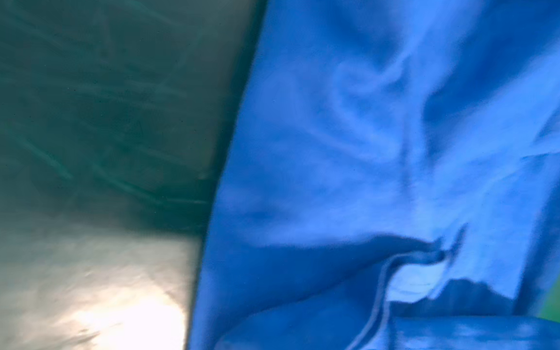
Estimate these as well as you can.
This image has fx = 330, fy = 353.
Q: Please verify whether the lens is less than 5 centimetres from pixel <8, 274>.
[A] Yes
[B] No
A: B
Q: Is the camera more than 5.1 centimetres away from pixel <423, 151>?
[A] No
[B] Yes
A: B
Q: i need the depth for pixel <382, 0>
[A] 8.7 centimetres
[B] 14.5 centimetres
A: A
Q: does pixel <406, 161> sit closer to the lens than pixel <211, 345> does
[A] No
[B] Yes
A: B
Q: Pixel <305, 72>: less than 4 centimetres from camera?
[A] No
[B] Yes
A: A
